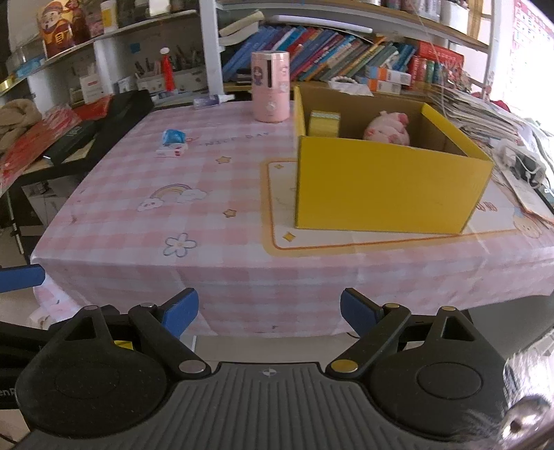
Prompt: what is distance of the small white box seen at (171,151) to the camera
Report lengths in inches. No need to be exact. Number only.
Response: 17

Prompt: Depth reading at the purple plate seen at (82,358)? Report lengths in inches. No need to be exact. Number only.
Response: not found

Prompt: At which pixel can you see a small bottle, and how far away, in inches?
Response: (211,101), 26 inches

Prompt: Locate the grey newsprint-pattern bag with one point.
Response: not in frame

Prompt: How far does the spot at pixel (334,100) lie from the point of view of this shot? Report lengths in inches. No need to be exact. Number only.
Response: 15

